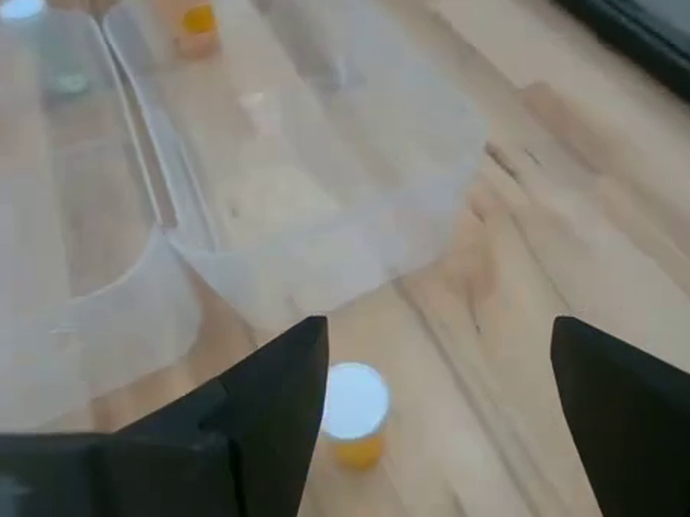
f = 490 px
**Question:** Straight-line distance from the fingertips of the gripper to the small bottle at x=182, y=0: at most 60 cm?
**Answer:** yep

**Question:** Is 2 cm of forward travel enough to carry the fingertips beyond the point where they line up with the white cap at x=357, y=390?
**Answer:** nope

**Question:** Image question: is the white cap at x=357, y=390 up or down from the small bottle?
**Answer:** down

**Question:** With respect to the white cap at x=357, y=390, is the small bottle on the right or the left as seen in the photo?
**Answer:** left

